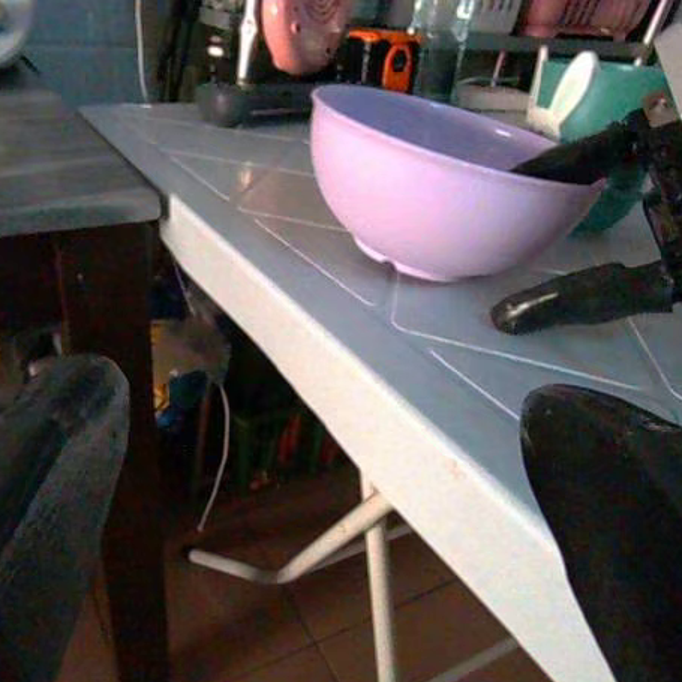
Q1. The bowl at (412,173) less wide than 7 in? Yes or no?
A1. yes

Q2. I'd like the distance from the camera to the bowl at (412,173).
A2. approx. 240 mm

